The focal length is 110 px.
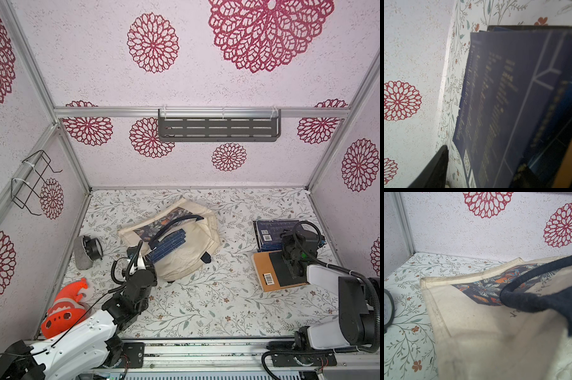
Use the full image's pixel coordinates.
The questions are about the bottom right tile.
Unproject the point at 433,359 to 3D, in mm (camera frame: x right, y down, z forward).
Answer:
(-89, 137, 204)

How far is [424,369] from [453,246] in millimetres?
494

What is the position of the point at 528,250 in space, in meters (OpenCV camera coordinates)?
(0.251, -0.168, 0.549)

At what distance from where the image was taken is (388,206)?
1.282 ft

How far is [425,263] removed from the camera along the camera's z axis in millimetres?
455

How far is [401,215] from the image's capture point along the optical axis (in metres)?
0.441

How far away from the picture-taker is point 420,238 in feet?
1.718

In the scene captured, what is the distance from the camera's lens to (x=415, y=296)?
311 mm

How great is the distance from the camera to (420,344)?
8.62 inches

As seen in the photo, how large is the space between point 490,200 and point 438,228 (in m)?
0.260

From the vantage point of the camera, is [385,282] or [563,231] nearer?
[385,282]

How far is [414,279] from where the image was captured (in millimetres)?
367

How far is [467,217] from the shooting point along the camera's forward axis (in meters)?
0.467

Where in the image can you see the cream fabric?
(488, 338)

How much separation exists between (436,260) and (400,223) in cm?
22.5

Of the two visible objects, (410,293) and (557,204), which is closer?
(410,293)

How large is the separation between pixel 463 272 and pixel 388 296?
0.864 ft
